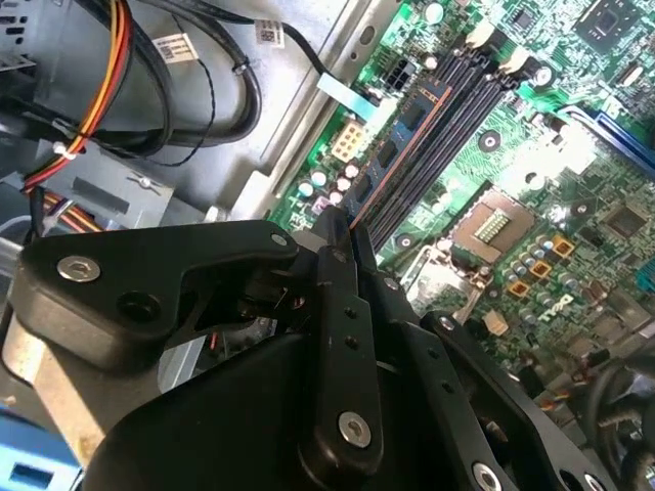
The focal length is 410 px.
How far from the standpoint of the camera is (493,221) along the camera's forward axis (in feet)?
0.80

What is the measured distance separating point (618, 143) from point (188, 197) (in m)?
0.24

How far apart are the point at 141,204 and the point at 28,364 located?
137mm

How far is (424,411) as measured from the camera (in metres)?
0.08

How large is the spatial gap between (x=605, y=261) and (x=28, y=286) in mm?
299

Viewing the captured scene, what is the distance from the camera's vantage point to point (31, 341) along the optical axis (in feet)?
0.22

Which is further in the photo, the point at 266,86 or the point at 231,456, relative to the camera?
the point at 266,86

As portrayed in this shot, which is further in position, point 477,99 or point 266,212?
point 266,212

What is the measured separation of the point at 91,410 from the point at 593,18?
24.5cm

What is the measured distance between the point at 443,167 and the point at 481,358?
13.9 cm

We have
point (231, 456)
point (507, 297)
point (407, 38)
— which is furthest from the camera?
point (507, 297)

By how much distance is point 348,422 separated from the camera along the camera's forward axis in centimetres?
6.3

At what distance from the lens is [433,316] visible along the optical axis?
0.381 ft

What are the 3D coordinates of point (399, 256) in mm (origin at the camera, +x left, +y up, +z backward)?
(-46, -7, -257)

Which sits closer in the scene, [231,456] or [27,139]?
[231,456]

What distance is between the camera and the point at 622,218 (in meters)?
0.24

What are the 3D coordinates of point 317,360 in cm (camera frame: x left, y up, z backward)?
(0.2, -2.1, -7.5)

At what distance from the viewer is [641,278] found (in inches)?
10.22

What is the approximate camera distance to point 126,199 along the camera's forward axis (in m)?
0.19

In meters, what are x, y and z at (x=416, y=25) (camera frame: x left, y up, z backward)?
(-0.042, 0.105, -0.191)

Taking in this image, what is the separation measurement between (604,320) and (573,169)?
0.12 metres

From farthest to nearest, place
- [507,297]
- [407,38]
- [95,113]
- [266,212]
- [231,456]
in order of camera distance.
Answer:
[507,297] > [266,212] > [407,38] > [95,113] > [231,456]

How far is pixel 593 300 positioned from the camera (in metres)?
0.27
